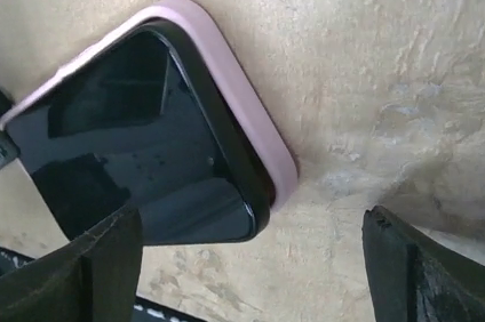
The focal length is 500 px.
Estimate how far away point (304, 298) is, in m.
0.201
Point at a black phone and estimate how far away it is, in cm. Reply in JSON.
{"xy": [129, 139], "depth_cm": 17.1}
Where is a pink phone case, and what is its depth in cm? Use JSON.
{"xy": [176, 9], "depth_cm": 14.4}
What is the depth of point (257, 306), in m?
0.224
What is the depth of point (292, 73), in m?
0.142
